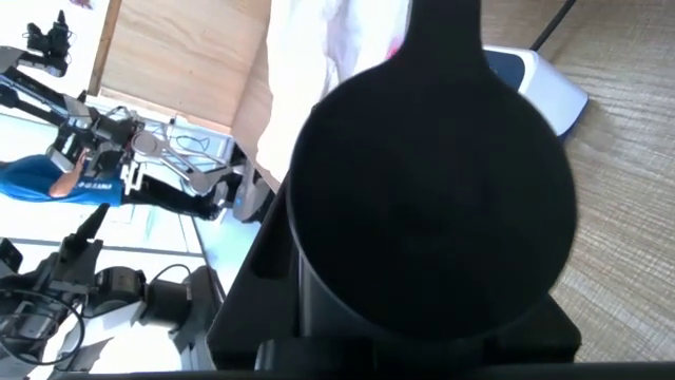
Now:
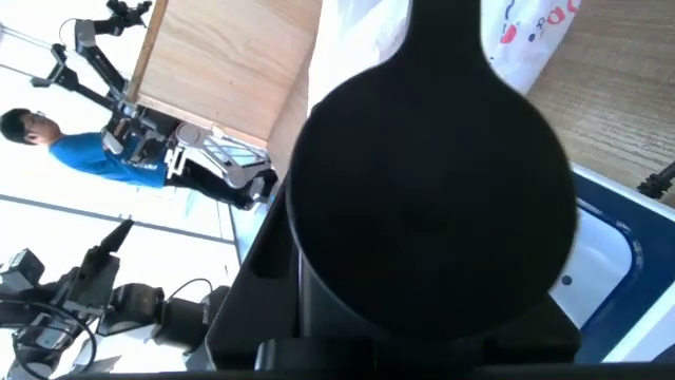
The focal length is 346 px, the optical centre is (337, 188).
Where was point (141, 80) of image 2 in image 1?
[102, 73]
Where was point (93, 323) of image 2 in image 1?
[78, 307]
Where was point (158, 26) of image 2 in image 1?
[115, 20]
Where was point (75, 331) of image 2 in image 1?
[60, 317]
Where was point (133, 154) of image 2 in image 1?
[87, 170]
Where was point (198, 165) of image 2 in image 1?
[156, 180]
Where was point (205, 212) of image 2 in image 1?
[167, 229]
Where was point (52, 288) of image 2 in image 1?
[32, 276]
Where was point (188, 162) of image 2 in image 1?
[145, 177]
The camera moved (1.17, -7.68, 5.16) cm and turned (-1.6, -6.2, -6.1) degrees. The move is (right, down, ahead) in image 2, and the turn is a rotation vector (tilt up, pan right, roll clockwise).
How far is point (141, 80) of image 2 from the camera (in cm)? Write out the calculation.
Match in image 1: (102, 73)
Lens distortion: small
Without the rotation = (102, 73) rotated by (1.6, 6.2, 6.1) degrees = (164, 48)
Shift in y = 48 - 80 = -32 px
Pixels from centre = 48 - 188 = -140 px
Depth = (focal length · move down - pixels from centre · move ahead) / shift = (346 · (-7.68) - (-140) · 5.16) / (-32) = (-2657.28 - (-722.4)) / (-32) = -1934.88 / (-32) = 60.5 cm
